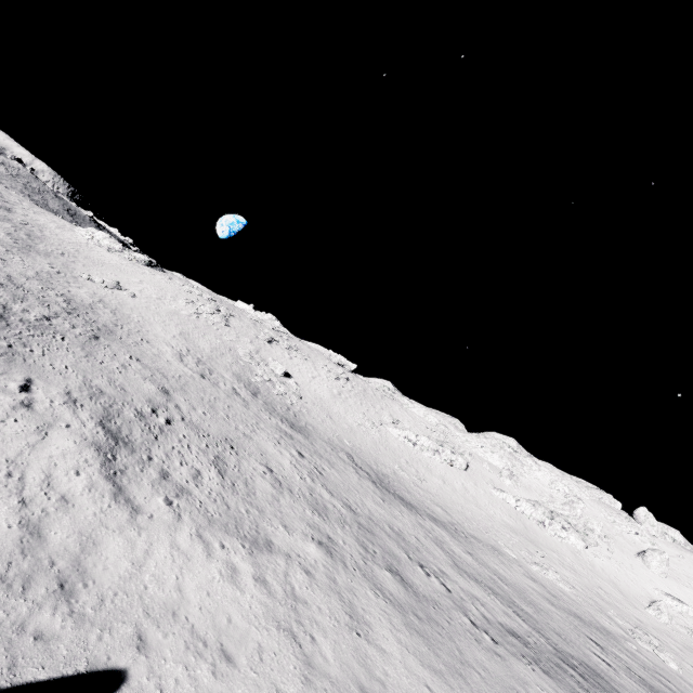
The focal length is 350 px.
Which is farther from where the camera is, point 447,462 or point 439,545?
point 447,462

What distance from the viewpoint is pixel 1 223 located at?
123 feet

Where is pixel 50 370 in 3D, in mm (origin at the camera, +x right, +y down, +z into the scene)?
(-13982, 1150, 16359)

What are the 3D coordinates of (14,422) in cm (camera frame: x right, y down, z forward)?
(-1167, 268, 1218)

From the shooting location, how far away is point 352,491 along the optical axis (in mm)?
24438

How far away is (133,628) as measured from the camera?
26.8 feet

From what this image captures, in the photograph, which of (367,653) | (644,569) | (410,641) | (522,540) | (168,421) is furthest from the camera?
(644,569)

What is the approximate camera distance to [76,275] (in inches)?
1458

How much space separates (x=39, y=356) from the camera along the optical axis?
16875 millimetres

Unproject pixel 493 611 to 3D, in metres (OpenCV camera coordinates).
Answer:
(7.73, 13.96, 18.27)

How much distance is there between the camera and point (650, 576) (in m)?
40.2

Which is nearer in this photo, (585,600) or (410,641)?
(410,641)

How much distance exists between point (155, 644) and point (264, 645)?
2894 mm

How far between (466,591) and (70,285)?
40.8 meters

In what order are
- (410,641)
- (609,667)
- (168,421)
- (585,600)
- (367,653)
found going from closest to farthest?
(367,653)
(410,641)
(168,421)
(609,667)
(585,600)

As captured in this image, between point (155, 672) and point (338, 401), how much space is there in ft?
136

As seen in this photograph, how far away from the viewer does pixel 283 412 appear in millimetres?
35312

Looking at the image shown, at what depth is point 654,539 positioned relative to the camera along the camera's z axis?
48812 mm

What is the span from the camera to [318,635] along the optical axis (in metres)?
10.7

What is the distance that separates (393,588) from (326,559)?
333cm

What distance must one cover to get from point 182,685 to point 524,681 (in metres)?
13.2

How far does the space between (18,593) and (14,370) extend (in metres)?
10.9

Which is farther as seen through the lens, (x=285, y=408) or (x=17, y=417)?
(x=285, y=408)
